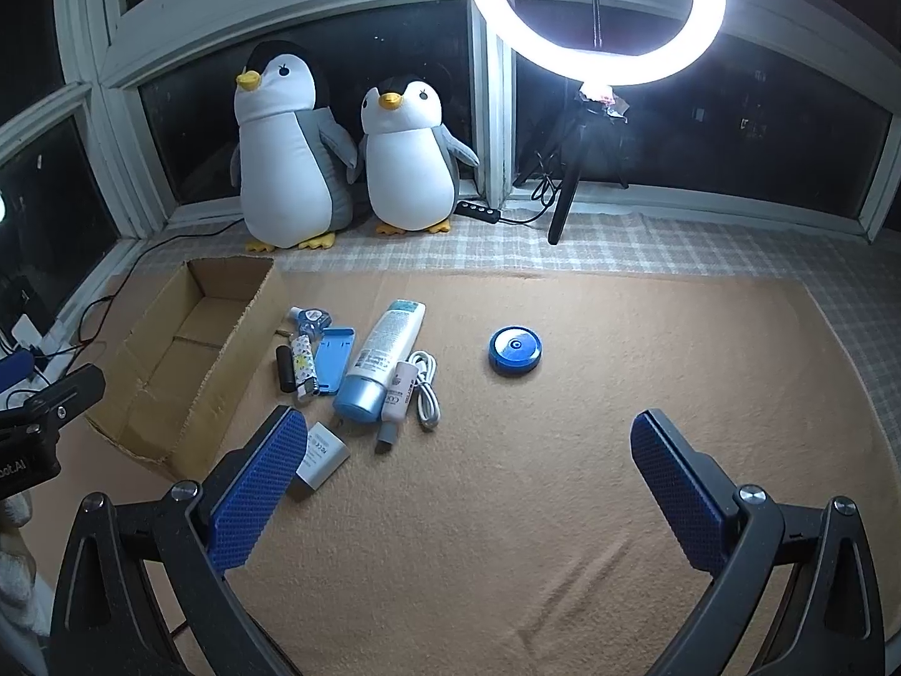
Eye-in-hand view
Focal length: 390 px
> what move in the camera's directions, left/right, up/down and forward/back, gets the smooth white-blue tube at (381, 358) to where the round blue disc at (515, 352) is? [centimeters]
Right by 12.2 cm, up by 0.4 cm and forward by 1.7 cm.
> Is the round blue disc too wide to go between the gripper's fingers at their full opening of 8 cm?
Nope.
